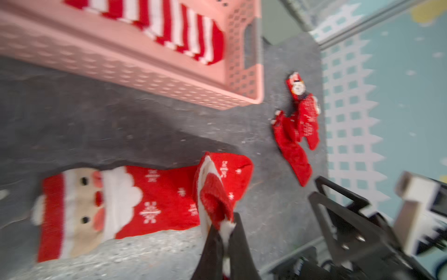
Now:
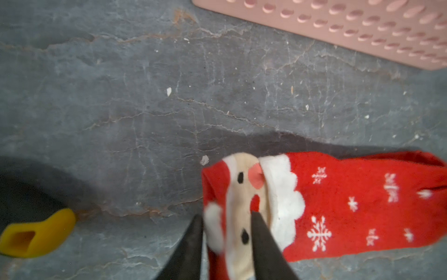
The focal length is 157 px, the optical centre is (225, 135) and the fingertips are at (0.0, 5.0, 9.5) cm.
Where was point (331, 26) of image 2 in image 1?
[135, 82]
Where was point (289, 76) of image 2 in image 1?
[110, 114]
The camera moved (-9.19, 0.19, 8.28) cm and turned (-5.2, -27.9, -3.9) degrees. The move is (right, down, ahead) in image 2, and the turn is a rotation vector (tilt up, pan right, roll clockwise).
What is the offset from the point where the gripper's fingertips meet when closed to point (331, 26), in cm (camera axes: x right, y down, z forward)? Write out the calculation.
In image 1: (135, 82)
Lens distortion: small
Without the rotation = (135, 82) rotated by (5.2, 27.9, 3.9) degrees = (222, 71)
Parallax in x = 222 - 331 = -109 px
Pixels from centre = 222 - 225 = -3 px
Depth = (focal length * move right - pixels from centre * move ahead) / parallax = (157 * (-9.19) - (-3) * 8.28) / (-109) = (-1442.83 - (-24.84)) / (-109) = -1417.99 / (-109) = 13.0 cm
Right of the camera: about 8.8 cm
Down from the camera: about -8.5 cm
From the fingertips = (right, down, depth) - fingertips = (8.8, -8.5, 13.0) - (0.0, 5.0, 9.5) = (8.8, -13.5, 3.5) cm
Between the fingers? no
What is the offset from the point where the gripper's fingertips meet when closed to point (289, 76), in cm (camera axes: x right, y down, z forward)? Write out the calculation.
In image 1: (110, 114)
Lens distortion: small
Without the rotation = (110, 114) rotated by (5.2, 27.9, 3.9) degrees = (203, 100)
Parallax in x = 203 - 289 = -86 px
Pixels from centre = 203 - 225 = -22 px
Depth = (focal length * move right - pixels from centre * move ahead) / parallax = (157 * (-9.19) - (-22) * 8.28) / (-86) = (-1442.83 - (-182.16)) / (-86) = -1260.67 / (-86) = 14.7 cm
Right of the camera: about 5.9 cm
Down from the camera: about -5.2 cm
From the fingertips = (right, down, depth) - fingertips = (5.9, -5.2, 14.7) - (0.0, 5.0, 9.5) = (5.9, -10.2, 5.2) cm
Between the fingers? no
